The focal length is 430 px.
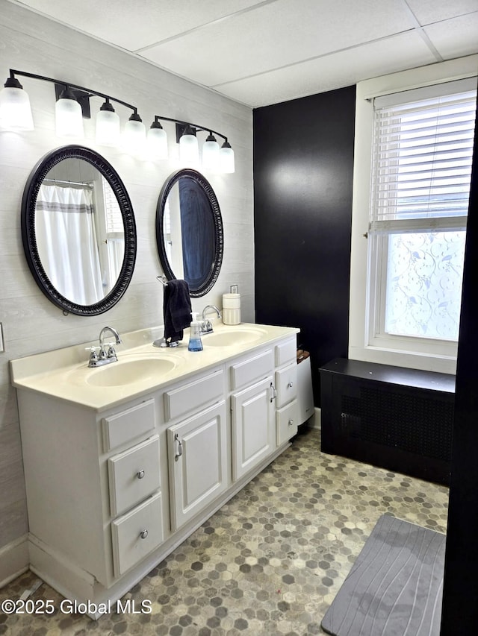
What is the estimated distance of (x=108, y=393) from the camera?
5.29 feet

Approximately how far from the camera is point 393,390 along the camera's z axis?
8.20ft

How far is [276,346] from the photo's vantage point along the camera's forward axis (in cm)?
257

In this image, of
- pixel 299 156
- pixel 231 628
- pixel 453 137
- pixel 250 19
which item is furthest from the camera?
pixel 299 156

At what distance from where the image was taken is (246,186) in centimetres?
313

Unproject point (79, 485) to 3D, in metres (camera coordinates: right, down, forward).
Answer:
(-0.60, 0.63, 1.61)

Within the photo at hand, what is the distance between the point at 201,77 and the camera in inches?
98.3

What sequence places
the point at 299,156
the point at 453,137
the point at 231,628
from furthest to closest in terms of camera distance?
the point at 299,156
the point at 453,137
the point at 231,628

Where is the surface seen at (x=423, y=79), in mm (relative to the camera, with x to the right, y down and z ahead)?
(1058, -1368, 2449)

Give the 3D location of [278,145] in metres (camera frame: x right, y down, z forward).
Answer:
(0.28, -1.23, 3.04)

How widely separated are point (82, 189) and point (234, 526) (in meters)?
1.78

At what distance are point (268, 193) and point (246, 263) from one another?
0.54m

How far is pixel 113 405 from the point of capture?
5.02 ft

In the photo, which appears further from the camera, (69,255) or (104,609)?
(69,255)

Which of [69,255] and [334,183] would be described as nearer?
[69,255]

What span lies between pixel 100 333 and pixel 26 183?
72 cm

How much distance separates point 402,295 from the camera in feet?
8.97

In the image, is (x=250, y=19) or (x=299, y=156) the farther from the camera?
(x=299, y=156)

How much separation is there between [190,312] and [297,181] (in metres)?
1.30

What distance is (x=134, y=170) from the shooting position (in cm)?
225

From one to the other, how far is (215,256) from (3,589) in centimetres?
206

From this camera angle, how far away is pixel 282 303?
3.20 metres

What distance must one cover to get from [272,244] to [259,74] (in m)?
1.12
